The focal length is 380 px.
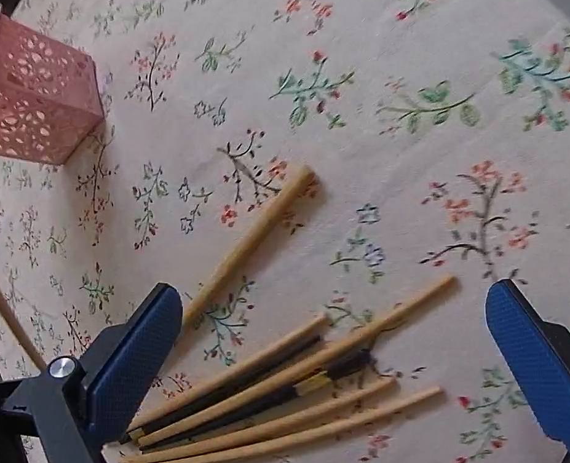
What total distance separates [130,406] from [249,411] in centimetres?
12.1

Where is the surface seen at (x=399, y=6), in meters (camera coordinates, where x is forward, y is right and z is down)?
(0.157, 0.055, -0.110)

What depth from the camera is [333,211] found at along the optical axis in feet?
0.567

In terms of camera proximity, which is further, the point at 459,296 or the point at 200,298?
the point at 200,298

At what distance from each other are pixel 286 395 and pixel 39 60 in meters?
0.261

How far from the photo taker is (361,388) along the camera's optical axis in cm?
16.7

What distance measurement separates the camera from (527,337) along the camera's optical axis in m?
0.080

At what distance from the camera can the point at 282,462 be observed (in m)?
0.186

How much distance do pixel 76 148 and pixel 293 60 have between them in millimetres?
192

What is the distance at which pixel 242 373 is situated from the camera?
0.194 meters

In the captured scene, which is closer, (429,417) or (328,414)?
(429,417)

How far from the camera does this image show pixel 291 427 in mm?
183

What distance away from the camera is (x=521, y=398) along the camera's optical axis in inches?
5.32

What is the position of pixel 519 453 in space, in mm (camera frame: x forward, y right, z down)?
(134, 106, 112)

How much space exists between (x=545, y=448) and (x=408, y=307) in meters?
0.104

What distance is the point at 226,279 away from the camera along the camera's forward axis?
0.645ft

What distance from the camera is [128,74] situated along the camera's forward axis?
238 millimetres

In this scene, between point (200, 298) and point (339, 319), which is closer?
point (339, 319)

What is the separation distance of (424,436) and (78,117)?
28.8cm

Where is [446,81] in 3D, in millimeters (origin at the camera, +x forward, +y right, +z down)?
(149, 71, -66)

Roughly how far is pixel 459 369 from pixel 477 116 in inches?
4.45
